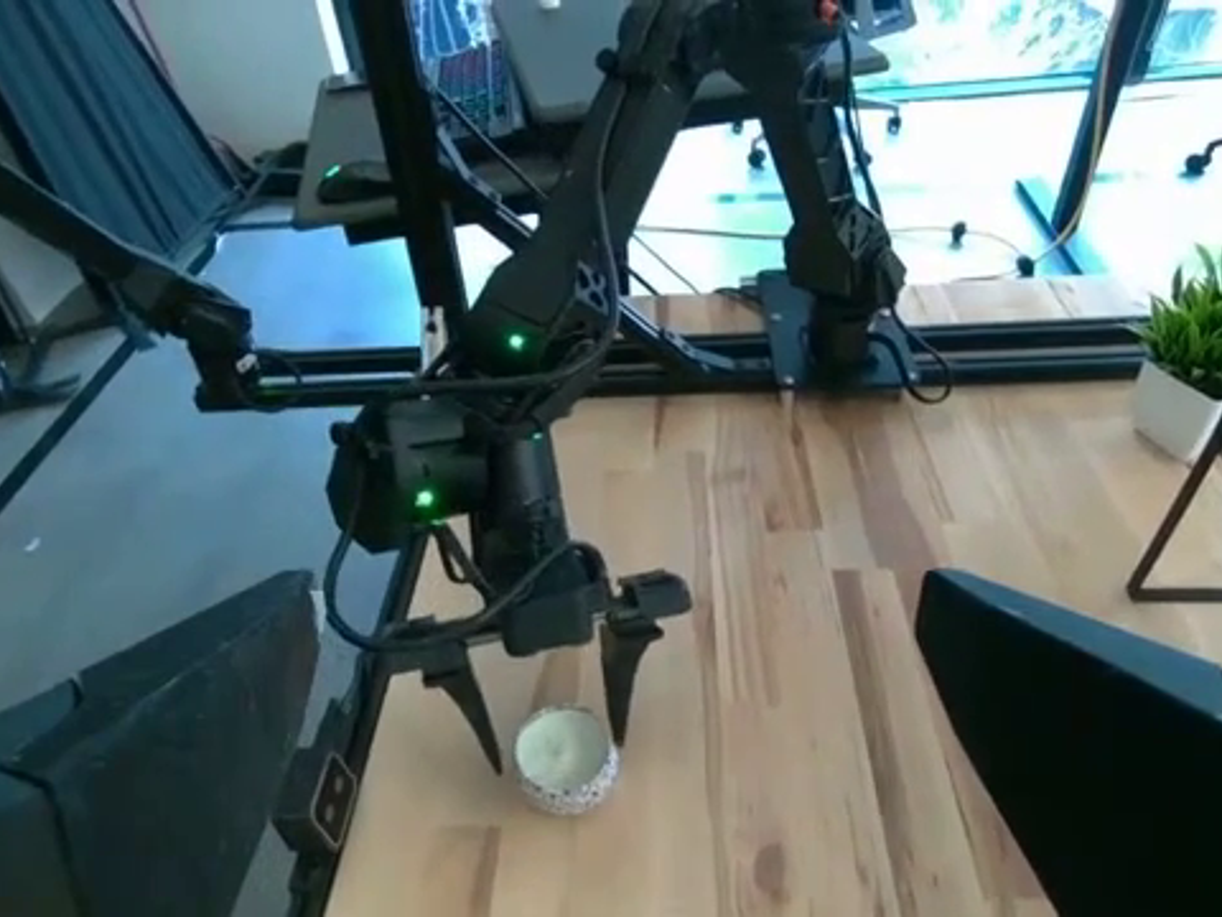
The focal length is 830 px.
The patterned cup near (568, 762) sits 0.493 m from the camera.
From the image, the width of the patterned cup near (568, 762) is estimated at 0.061 m.
